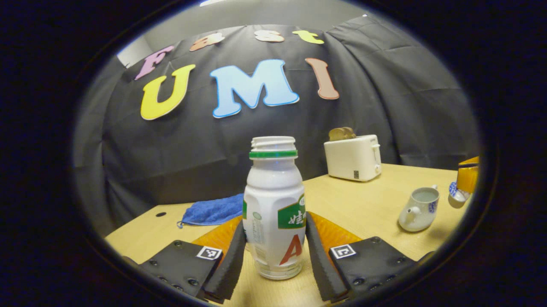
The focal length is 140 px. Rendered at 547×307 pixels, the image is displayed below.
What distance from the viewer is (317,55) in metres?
0.59

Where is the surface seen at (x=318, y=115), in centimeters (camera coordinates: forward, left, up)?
(59.3, -19.4, 21.5)

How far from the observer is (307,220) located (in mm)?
119

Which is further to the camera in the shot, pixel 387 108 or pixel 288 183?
pixel 387 108

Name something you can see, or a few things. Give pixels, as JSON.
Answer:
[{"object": "lid", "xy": [457, 194]}, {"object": "white water bottle", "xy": [273, 204]}, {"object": "white teapot", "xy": [419, 209]}]

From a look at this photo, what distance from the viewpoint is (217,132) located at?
502 mm

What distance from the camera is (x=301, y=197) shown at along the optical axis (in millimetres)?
102

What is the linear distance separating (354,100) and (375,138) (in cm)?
39.0

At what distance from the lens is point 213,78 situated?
480mm

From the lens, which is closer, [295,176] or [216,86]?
[295,176]

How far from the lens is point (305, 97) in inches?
22.60

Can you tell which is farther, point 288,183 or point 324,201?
point 324,201

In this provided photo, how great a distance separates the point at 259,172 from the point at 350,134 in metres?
0.49

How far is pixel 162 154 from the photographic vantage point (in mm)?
452

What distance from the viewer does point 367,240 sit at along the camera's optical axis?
2.41 inches

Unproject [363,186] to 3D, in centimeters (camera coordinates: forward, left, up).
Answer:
(38.8, -29.4, -11.5)

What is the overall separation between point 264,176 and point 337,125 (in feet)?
2.09

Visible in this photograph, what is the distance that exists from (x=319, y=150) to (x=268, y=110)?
301 mm
